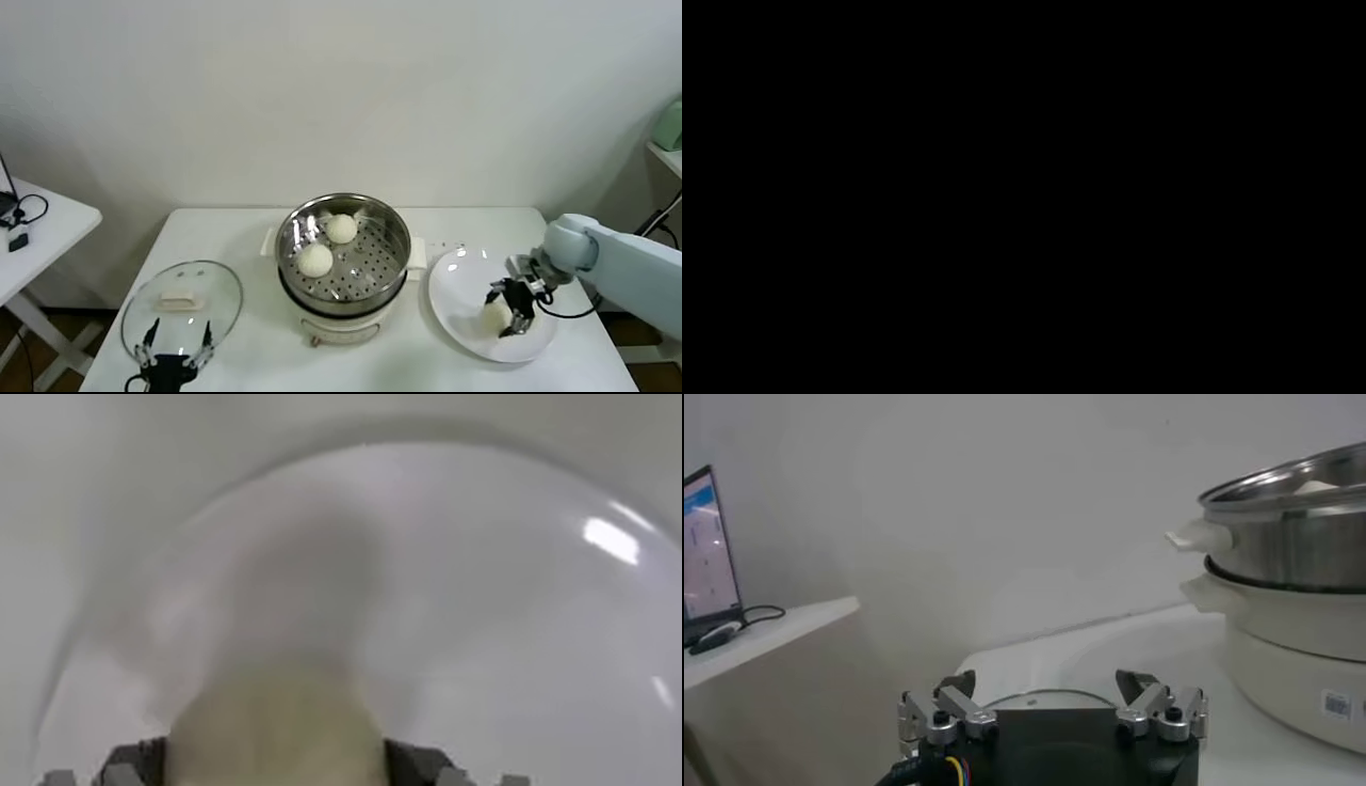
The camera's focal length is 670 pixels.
point (509, 733) camera distance:
295 mm
measured distance point (509, 733) to point (252, 519):
142 mm
point (625, 685) / point (366, 477) distance:
143 mm
distance from point (228, 553) to point (571, 772):
173 mm
point (366, 477) range from camera:
283 mm
point (228, 553) observed depth:
270 mm
